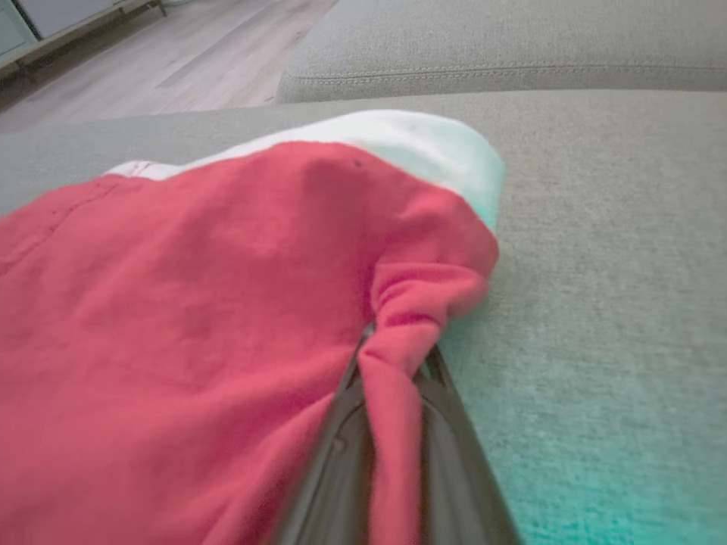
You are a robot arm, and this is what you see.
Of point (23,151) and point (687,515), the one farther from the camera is point (23,151).
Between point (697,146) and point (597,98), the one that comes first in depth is point (697,146).
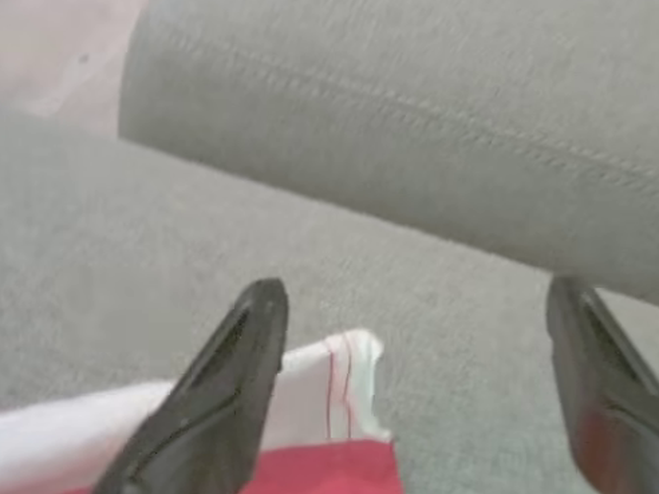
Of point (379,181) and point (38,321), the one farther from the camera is point (379,181).
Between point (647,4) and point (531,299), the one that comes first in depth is point (531,299).
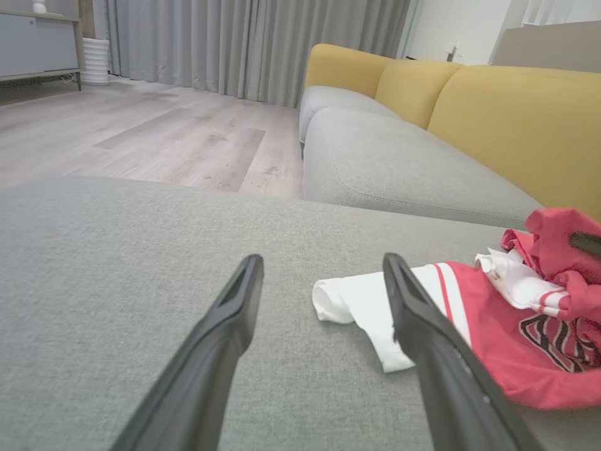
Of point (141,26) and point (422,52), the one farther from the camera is point (141,26).
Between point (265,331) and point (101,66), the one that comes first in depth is point (265,331).
